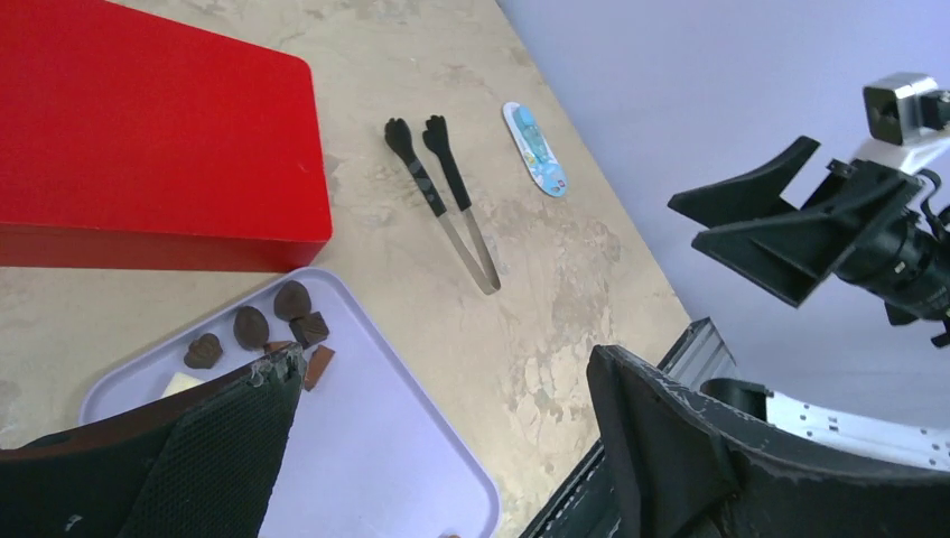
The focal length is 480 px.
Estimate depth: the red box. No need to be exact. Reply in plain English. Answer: In camera coordinates, the red box has a depth of 35cm.
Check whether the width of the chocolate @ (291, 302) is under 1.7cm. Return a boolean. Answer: False
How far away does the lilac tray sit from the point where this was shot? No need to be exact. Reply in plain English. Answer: From where the picture was taken, the lilac tray is about 42cm away.
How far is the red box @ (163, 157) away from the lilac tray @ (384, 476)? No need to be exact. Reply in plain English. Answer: The actual distance between the red box @ (163, 157) and the lilac tray @ (384, 476) is close to 31cm.
